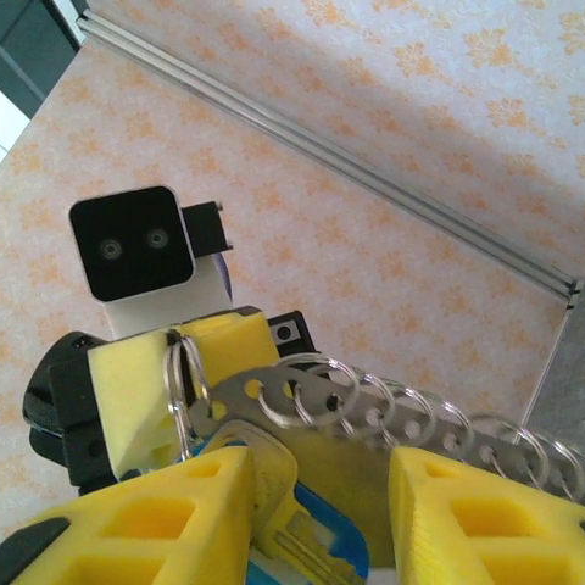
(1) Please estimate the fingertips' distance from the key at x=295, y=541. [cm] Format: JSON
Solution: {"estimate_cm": 1.7}
